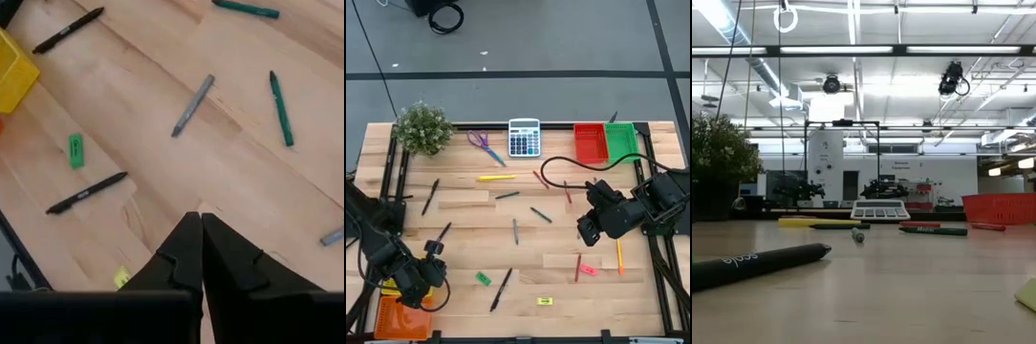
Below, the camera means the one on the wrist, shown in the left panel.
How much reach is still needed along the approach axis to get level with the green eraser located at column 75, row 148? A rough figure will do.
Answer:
34 cm.
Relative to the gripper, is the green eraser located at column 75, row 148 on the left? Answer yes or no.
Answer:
Yes.
